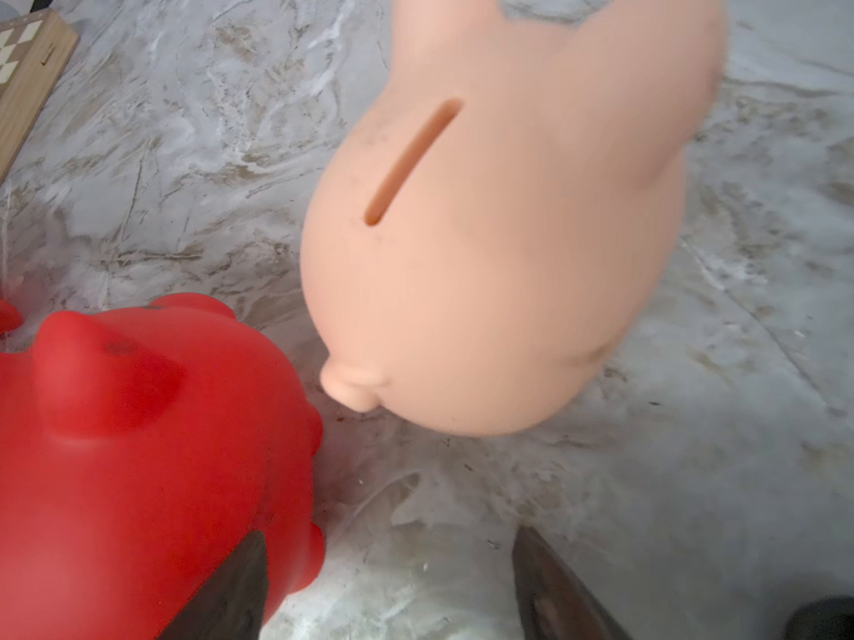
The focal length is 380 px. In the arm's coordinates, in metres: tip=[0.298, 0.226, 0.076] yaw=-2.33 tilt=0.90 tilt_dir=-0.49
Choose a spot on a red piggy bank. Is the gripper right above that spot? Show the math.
Red piggy bank: at (138, 436)
Where the gripper would land: (442, 534)
Gap right in the picture ~ -0.055 m
Gap up in the picture ~ 0.024 m
Picture right, in the arm's axes = (cos(yaw), sin(yaw)) = (cos(-2.33), sin(-2.33)) = (-0.688, -0.725)
Picture up, in the arm's axes = (-sin(yaw), cos(yaw)) = (0.725, -0.688)
Move = gap right * picture right + gap up * picture up = -0.055 * (-0.688, -0.725) + 0.024 * (0.725, -0.688) = (0.055, 0.023) m
Target = tip + move = (0.298, 0.226) + (0.055, 0.023) = (0.353, 0.249) m
Length of the move = sqrt(0.055**2 + 0.023**2) = 0.060 m
Lined up (within 0.02 m)? 0.060 >= 0.02, so no
